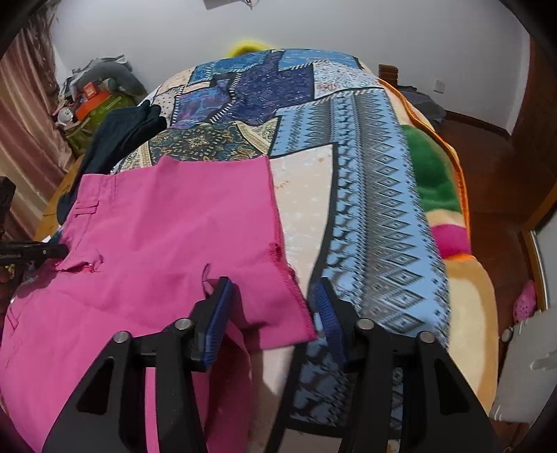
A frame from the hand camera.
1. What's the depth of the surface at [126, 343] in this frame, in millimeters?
60 millimeters
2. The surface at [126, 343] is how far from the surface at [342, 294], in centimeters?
11.4 centimeters
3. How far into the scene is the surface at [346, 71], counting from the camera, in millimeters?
313 millimeters
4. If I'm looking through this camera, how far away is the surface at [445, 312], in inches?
3.4 inches
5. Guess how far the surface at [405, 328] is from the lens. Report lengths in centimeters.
9.2 centimeters
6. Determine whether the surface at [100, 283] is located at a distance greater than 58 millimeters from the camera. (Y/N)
Y
